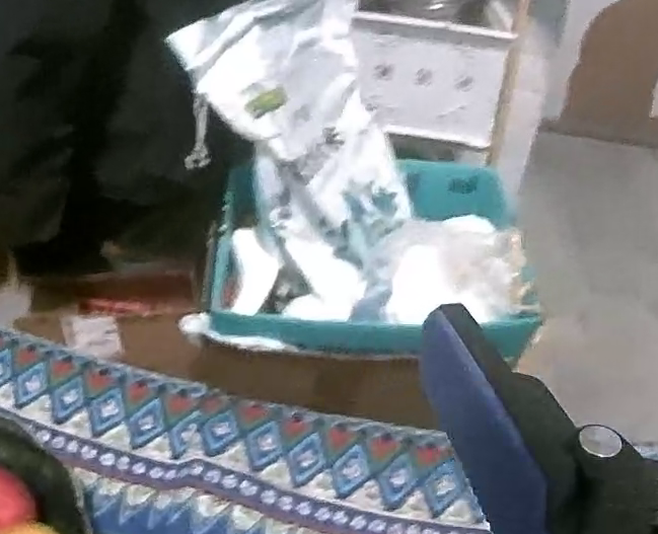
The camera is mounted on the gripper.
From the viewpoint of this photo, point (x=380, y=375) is 27 inches away.
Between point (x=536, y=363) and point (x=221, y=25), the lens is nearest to point (x=221, y=25).
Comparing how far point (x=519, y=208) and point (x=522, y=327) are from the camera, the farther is point (x=519, y=208).
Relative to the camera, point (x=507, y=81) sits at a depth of 31 inches.
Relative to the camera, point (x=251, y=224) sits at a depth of 30 inches.
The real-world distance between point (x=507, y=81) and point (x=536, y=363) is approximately 21 inches.
